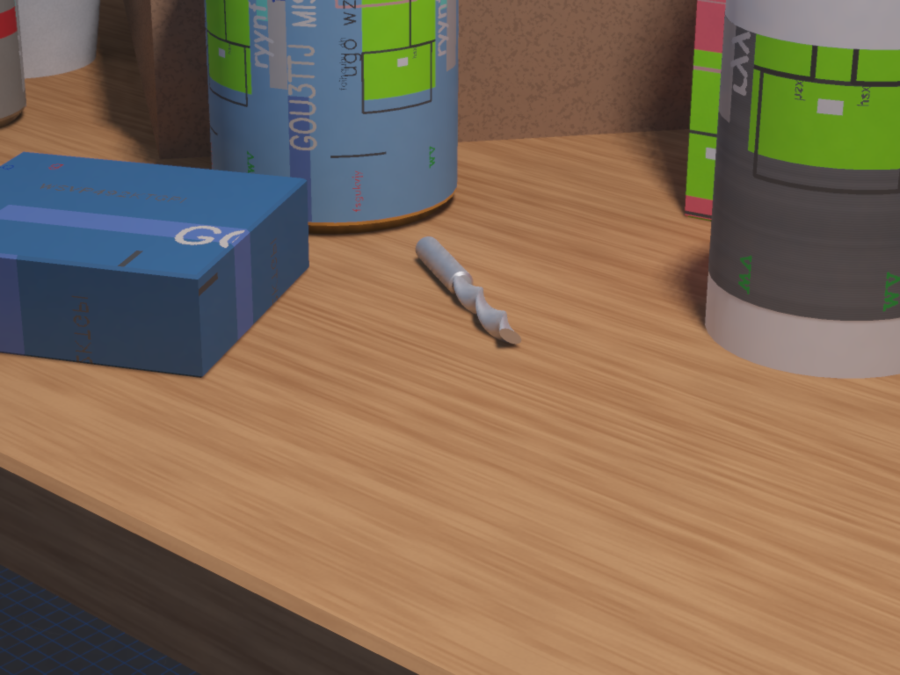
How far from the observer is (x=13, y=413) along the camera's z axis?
0.432m

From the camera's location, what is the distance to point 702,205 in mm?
554

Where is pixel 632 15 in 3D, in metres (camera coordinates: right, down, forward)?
(0.060, -0.106, 0.622)

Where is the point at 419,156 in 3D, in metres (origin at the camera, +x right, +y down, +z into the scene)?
(-0.009, -0.052, 0.541)

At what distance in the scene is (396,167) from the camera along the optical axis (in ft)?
1.763

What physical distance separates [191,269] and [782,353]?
0.470 ft

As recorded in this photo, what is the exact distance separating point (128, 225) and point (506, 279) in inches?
4.11

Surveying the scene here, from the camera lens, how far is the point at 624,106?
2.079 ft

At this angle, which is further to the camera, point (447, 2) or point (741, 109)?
point (447, 2)

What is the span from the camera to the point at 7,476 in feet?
1.350

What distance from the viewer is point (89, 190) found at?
49.6cm

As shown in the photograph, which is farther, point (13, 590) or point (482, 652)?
point (13, 590)

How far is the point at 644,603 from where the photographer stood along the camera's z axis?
357 mm

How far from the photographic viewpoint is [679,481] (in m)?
0.403

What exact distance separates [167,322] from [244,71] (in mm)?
109

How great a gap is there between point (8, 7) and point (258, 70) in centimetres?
14.0

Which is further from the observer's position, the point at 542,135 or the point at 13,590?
the point at 13,590
